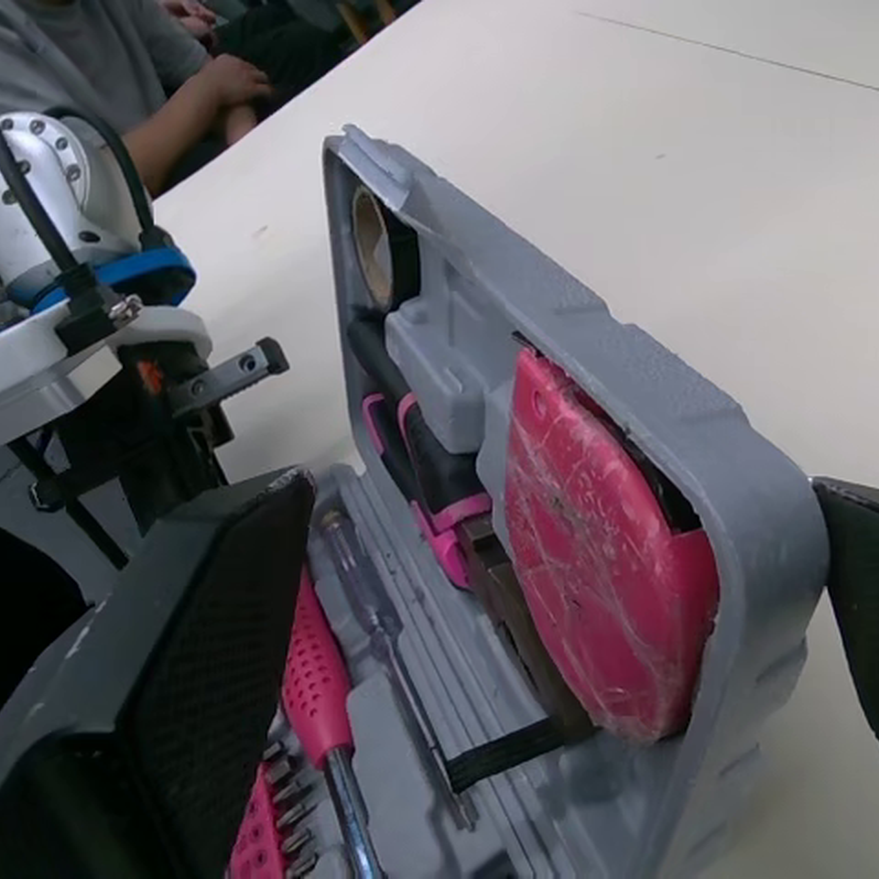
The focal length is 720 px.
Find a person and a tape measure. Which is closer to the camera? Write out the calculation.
Person: pixel (86, 75), depth ≈ 96.7 cm
Tape measure: pixel (597, 552), depth ≈ 9.7 cm
Compare the depths: 9.7 < 96.7
Answer: tape measure
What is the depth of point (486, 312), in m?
0.134
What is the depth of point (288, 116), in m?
0.626
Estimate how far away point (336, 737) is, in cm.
17.6
